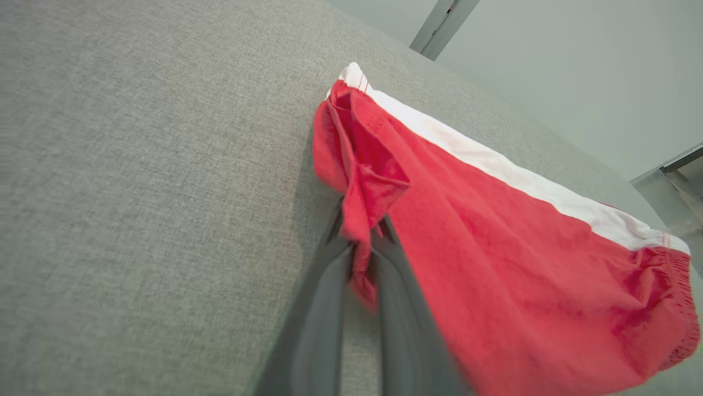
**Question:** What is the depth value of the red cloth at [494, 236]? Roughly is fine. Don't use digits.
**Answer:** Seventeen centimetres

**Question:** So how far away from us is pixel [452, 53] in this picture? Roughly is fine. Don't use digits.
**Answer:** Sixty-four centimetres

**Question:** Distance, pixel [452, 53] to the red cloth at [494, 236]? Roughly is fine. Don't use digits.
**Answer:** Sixty-two centimetres

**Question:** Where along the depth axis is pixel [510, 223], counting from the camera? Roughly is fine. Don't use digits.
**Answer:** Nineteen centimetres

